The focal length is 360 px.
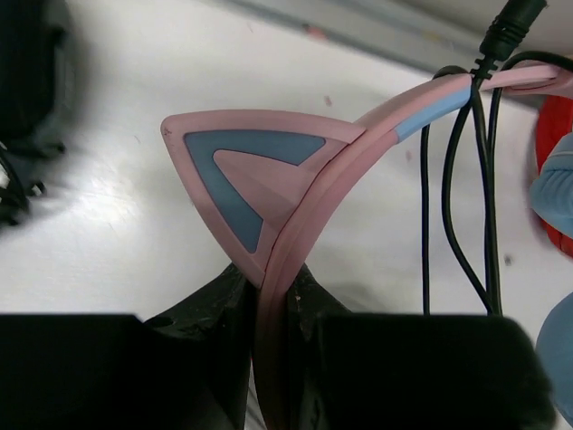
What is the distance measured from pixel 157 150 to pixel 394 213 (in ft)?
0.648

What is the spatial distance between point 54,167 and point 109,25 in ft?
0.314

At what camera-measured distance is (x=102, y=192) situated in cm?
23.4

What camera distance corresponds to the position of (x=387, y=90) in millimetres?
292

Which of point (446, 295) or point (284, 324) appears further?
point (446, 295)

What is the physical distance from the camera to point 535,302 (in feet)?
1.243

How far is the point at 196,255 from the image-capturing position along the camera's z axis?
259 millimetres

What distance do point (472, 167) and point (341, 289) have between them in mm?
168

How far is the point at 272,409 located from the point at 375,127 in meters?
0.088

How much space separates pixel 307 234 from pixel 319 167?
1.8cm

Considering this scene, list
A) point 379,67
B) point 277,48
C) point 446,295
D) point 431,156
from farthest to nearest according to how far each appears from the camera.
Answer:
1. point 446,295
2. point 431,156
3. point 379,67
4. point 277,48

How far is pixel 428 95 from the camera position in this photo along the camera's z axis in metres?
0.091

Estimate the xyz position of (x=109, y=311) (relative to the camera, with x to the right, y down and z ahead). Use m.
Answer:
(-0.123, 0.067, 0.245)

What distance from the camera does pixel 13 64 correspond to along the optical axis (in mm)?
161

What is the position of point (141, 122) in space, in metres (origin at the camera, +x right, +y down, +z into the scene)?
(-0.097, -0.062, 0.236)

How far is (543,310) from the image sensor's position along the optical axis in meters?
0.384

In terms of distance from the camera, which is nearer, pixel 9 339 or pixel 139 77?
pixel 9 339

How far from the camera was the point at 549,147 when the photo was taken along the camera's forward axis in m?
0.322

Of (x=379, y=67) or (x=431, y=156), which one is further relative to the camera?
(x=431, y=156)

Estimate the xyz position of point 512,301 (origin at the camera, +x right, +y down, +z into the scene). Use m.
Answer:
(0.237, 0.091, 0.368)

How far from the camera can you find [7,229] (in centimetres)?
21.9

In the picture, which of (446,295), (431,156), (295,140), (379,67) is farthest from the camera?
(446,295)

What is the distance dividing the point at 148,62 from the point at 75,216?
0.366 feet
